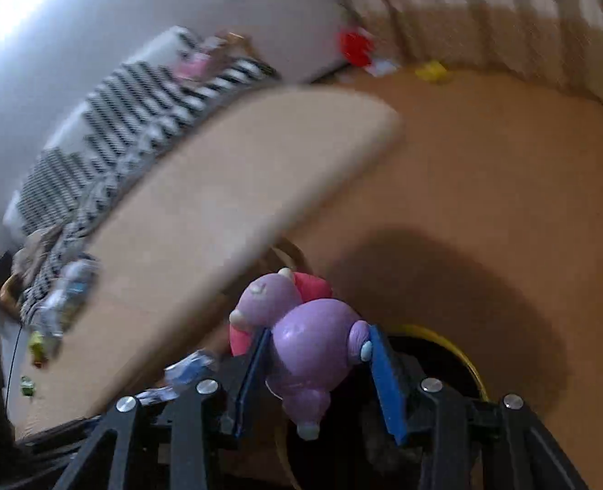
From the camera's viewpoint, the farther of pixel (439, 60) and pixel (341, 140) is pixel (439, 60).
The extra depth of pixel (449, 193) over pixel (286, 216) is 508mm.
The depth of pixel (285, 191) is 244mm.
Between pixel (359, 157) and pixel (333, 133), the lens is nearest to pixel (359, 157).
